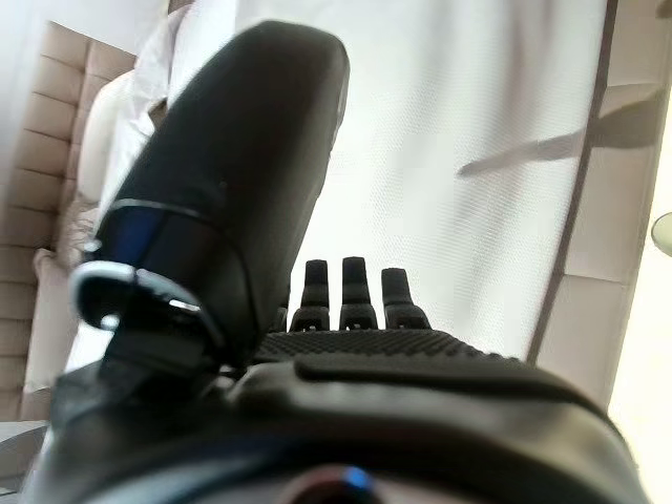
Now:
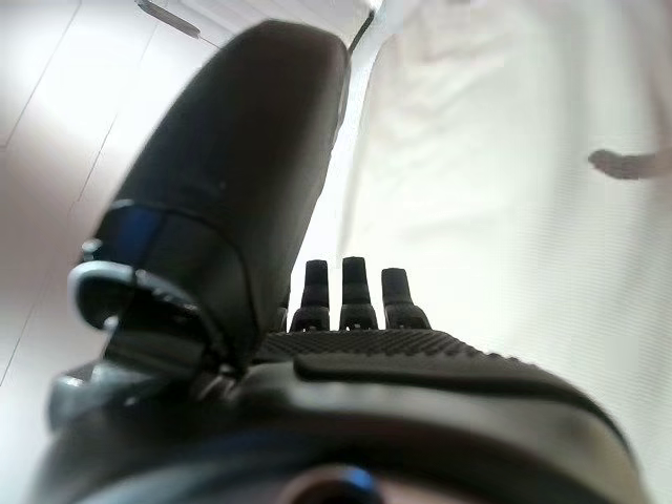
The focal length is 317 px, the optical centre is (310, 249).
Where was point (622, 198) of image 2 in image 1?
[470, 137]
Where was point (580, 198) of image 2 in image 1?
[433, 135]
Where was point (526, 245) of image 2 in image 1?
[380, 183]
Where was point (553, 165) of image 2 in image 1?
[415, 94]
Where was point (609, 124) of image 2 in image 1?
[473, 50]
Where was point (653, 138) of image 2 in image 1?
[511, 70]
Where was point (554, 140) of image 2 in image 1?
[420, 63]
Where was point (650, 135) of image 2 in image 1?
[508, 67]
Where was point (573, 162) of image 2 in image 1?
[433, 92]
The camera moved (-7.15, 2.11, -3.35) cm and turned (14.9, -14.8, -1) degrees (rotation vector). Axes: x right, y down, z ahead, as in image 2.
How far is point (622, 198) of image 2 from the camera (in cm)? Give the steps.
Same point in image 1: (470, 137)
Lens distortion: small
Corrected for the turn = (470, 137) rotated by (-14.9, 14.8, 1) degrees = (578, 216)
Parallax in x = 578 − 622 = -44 px
Pixels from centre = 578 − 310 = 268 px
Depth = (focal length × move right − pixels from centre × move ahead) ÷ parallax = (317 × (-7.15) − 268 × (-3.35)) ÷ (-44) = (-2266.55 − (-897.8)) ÷ (-44) = -1368.75 ÷ (-44) = 31.1 cm
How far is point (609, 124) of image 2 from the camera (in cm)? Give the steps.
Same point in image 1: (473, 50)
Lens distortion: small
Corrected for the turn = (473, 50) rotated by (-14.9, 14.8, 1) degrees = (567, 131)
Parallax in x = 567 − 609 = -42 px
Pixels from centre = 567 − 310 = 257 px
Depth = (focal length × move right − pixels from centre × move ahead) ÷ parallax = (317 × (-7.15) − 257 × (-3.35)) ÷ (-42) = (-2266.55 − (-860.95)) ÷ (-42) = -1405.6 ÷ (-42) = 33.5 cm
